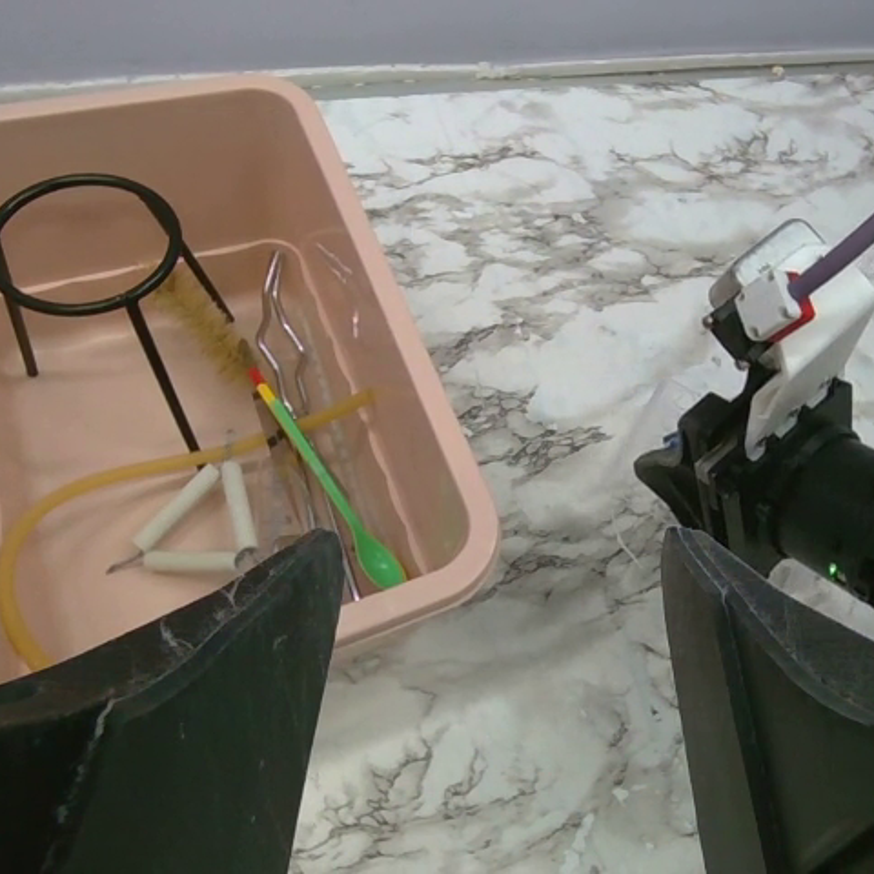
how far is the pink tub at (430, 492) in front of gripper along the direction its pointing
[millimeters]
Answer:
128
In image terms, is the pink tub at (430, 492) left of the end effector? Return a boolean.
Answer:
true
